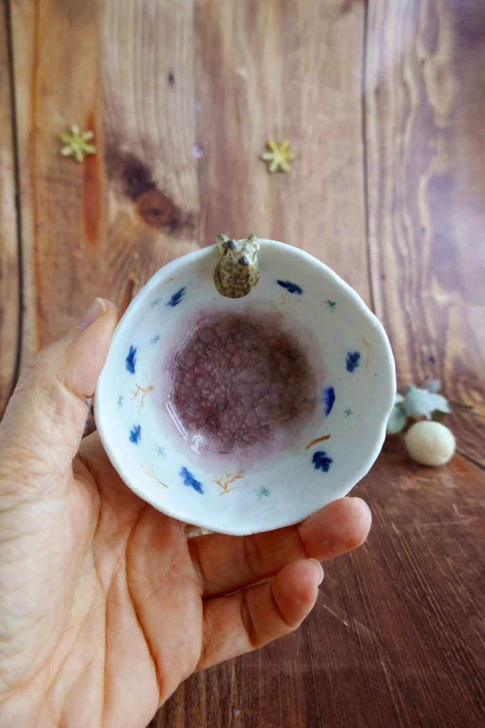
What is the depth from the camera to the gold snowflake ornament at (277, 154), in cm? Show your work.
Opposite edges: (260, 156), (294, 156)
True size across the view ~ 3.7 cm
Size in the image = 294 - 260 = 34 px
Focal length ~ 500 px
Depth = focal length * true size / size in the image = 500 * 3.7 / 34 = 54.4 cm
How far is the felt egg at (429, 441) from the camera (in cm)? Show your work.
Opposite edges: (404, 443), (456, 443)
True size across the view ~ 4.4 cm
Size in the image = 456 - 404 = 52 px
Depth = focal length * true size / size in the image = 500 * 4.4 / 52 = 42.3 cm
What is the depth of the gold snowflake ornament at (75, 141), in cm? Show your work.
Opposite edges: (76, 124), (76, 161)
True size across the view ~ 4.0 cm
Size in the image = 161 - 124 = 37 px
Depth = focal length * true size / size in the image = 500 * 4.0 / 37 = 54.1 cm
